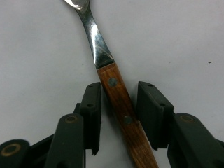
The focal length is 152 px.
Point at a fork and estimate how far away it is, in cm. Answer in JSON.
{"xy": [117, 94], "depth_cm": 9.1}
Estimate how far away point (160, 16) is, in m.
0.103
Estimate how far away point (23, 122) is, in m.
0.112
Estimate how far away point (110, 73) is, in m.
0.094
